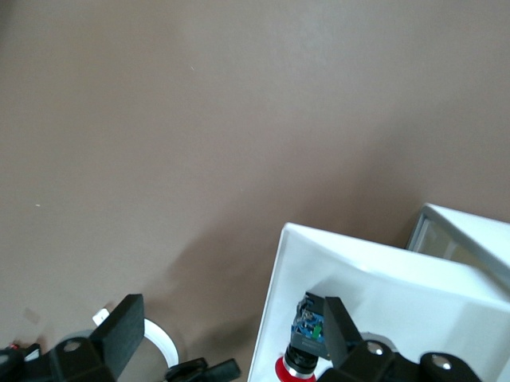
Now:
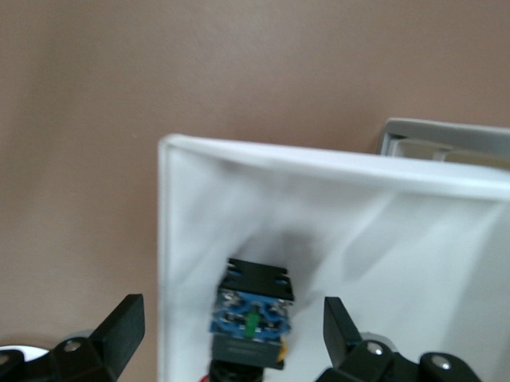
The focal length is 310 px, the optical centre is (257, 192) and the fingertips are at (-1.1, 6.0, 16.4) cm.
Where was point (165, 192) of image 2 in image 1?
[282, 254]
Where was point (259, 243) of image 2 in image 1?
[325, 286]
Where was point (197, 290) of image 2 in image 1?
[289, 307]
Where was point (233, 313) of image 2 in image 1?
[307, 323]
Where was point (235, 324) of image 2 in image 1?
[307, 329]
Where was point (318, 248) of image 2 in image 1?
[362, 296]
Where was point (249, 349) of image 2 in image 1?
[313, 345]
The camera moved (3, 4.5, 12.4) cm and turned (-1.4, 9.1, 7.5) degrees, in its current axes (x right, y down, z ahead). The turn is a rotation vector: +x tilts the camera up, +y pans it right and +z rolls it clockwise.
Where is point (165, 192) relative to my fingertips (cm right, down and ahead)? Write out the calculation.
Same point in image 1: (282, 254)
Lens distortion: small
Without the rotation = (282, 254) rotated by (1.4, -9.1, -7.5) degrees = (240, 245)
Disparity in x = 240 - 165 = 75 px
Pixels from centre = 240 - 257 = -17 px
Depth = (focal length × move right - pixels from centre × move ahead) / disparity = (310 × 3 - (-17) × 12.4) / 75 = (930 - (-210.8)) / 75 = 1140.8 / 75 = 15.2 cm
Right of the camera = (x - centre x) × depth / focal length = (165 - 257) × 15.2 / 310 = -4.5 cm
Down from the camera = (y - centre y) × depth / focal length = (192 - 192) × 15.2 / 310 = 0.0 cm
From the fingertips = (right, down, depth) - fingertips = (-4.5, 0.0, 15.2) - (-1.1, 6.0, 16.4) = (-3.4, -6.0, -1.2) cm
Between the fingers? no
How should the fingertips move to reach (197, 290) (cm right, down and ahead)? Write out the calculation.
Same point in image 1: (289, 307)
Lens distortion: small
Without the rotation = (289, 307) rotated by (1.4, -9.1, -7.5) degrees = (254, 296)
Disparity in x = 254 - 197 = 57 px
Pixels from centre = 254 - 257 = -3 px
Depth = (focal length × move right - pixels from centre × move ahead) / disparity = (310 × 3 - (-3) × 12.4) / 57 = (930 - (-37.2)) / 57 = 967.2 / 57 = 17.0 cm
Right of the camera = (x - centre x) × depth / focal length = (197 - 257) × 17.0 / 310 = -3.3 cm
Down from the camera = (y - centre y) × depth / focal length = (290 - 192) × 17.0 / 310 = 5.4 cm
From the fingertips = (right, down, depth) - fingertips = (-3.3, 5.4, 17.0) - (-1.1, 6.0, 16.4) = (-2.2, -0.6, 0.6) cm
Between the fingers? maybe
